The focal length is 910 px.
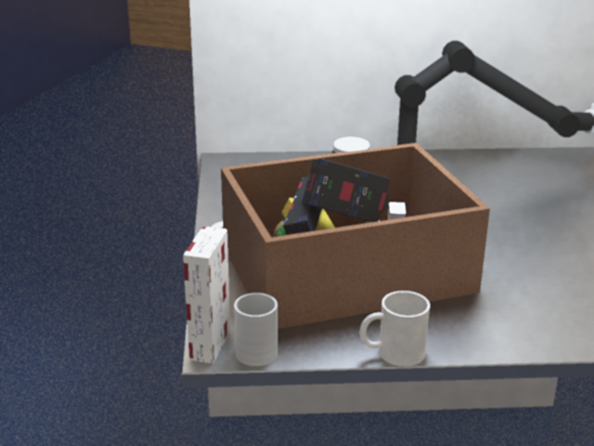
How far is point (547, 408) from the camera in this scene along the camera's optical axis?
102.74 inches

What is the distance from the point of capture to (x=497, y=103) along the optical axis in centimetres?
217.4

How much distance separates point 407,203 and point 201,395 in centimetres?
107.8

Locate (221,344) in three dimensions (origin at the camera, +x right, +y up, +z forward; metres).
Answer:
(-0.123, -0.197, 1.487)

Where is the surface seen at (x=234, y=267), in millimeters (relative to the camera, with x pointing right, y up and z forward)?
(-118, -83, 1716)

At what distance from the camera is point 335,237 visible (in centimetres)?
149.4

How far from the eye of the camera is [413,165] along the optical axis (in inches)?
71.57

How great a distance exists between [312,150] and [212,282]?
0.868 meters

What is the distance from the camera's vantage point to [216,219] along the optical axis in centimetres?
188.8

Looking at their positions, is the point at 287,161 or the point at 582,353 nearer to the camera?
the point at 582,353

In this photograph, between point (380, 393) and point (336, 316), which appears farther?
point (380, 393)

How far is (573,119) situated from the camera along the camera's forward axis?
2.034 meters

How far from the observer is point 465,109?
2.176m

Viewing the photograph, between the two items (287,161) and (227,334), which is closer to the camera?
(227,334)

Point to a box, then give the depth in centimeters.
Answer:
(345, 190), 156.7 centimeters

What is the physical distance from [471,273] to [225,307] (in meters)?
0.446

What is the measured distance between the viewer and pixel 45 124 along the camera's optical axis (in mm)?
4491

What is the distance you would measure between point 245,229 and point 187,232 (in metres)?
1.963
